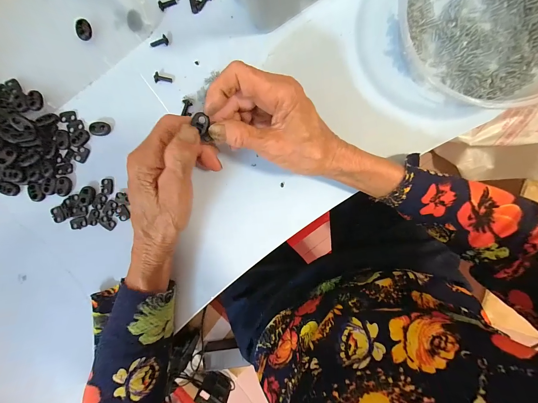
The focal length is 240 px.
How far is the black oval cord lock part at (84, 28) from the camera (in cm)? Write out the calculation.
Endpoints: (83, 18), (83, 40)
Actual size ≈ 2.4 cm
Size in pixels = 40 − 18 = 22 px
Depth = focal length × actual size ÷ size in pixels = 240 × 2.4 ÷ 22 = 26.2 cm
